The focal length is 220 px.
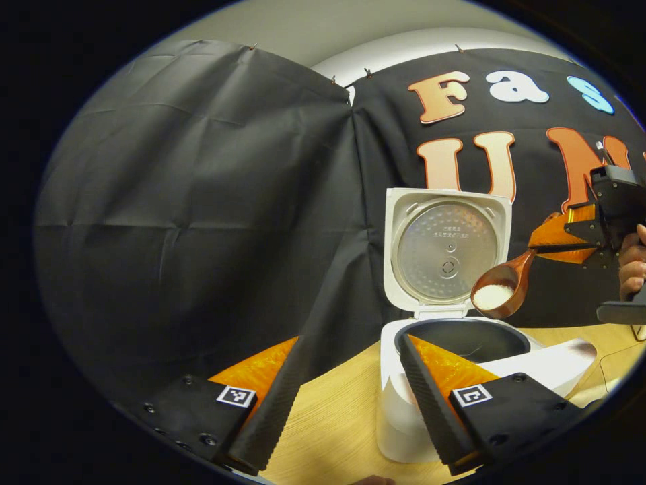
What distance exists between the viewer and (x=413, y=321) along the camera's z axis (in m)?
0.348

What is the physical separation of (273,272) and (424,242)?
471 mm

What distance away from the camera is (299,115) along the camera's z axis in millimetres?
763

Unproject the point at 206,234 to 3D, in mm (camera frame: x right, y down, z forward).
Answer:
(-319, -25, 529)

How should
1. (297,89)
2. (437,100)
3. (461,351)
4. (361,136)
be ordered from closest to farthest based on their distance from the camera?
(461,351) < (437,100) < (297,89) < (361,136)

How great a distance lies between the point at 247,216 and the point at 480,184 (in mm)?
724

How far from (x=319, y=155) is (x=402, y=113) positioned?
1.459 feet

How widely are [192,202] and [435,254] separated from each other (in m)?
0.602

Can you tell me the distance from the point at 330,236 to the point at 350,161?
420 mm

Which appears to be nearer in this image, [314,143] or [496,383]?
[496,383]

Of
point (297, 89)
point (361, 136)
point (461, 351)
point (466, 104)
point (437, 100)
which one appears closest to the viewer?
point (461, 351)

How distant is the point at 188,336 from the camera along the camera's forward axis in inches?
18.37

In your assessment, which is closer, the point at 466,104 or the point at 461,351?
the point at 461,351

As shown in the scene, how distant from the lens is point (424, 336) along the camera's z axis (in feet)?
1.061

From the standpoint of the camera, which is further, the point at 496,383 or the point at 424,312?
the point at 424,312

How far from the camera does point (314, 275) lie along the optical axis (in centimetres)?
76.1

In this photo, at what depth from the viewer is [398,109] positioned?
0.780 meters

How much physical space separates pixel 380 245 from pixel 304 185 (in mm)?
403

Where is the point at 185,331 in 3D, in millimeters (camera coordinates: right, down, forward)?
(-394, 270, 463)

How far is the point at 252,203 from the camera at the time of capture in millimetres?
619

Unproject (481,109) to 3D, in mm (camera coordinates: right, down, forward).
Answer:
(524, -540, 453)

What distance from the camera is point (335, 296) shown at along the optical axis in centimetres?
77.7

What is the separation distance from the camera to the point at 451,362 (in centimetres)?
8.8
